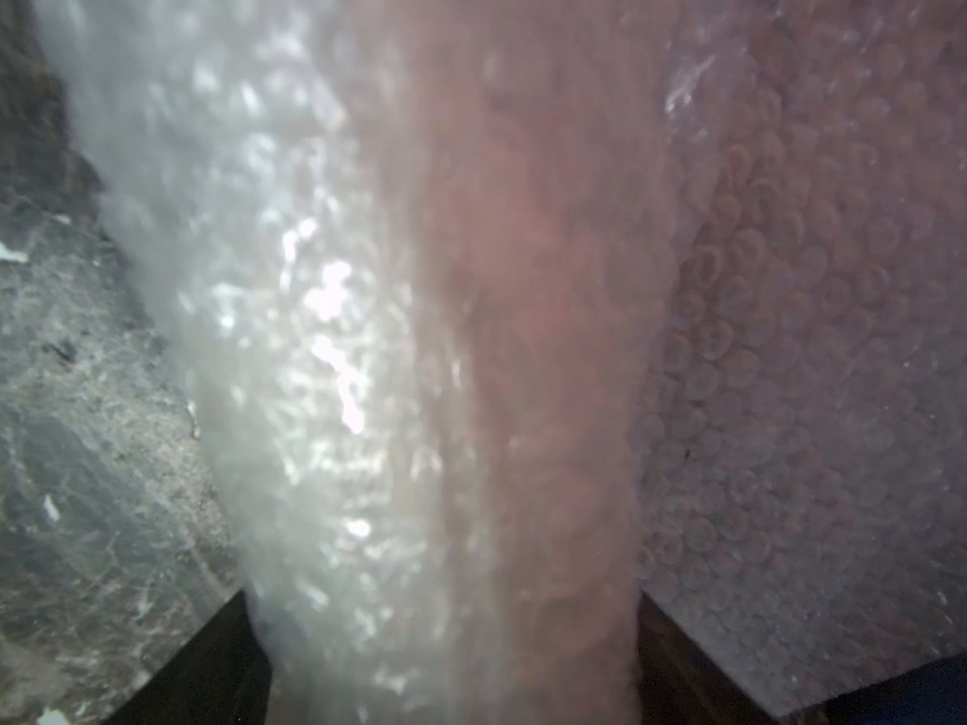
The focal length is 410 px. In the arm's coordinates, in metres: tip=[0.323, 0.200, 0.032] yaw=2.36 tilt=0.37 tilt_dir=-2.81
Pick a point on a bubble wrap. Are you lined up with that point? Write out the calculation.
Bubble wrap: pixel (828, 426)
Going straight down, the gripper lands at: (422, 560)
Gap right in the picture: about 0.125 m
Gap up in the picture: about 0.031 m
Picture right, in the arm's axes = (cos(yaw), sin(yaw)) = (cos(2.36), sin(2.36)) = (-0.710, 0.704)
Picture up, in the arm's axes = (-sin(yaw), cos(yaw)) = (-0.704, -0.710)
Move = gap right * picture right + gap up * picture up = 0.125 * (-0.710, 0.704) + 0.031 * (-0.704, -0.710) = (-0.111, 0.066) m
New position = tip + move = (0.323, 0.200) + (-0.111, 0.066) = (0.212, 0.266) m
Distance to move = sqrt((-0.111)^2 + 0.066^2) = 0.129 m
Lined up (within 0.02 m)? 0.129 >= 0.02, so no
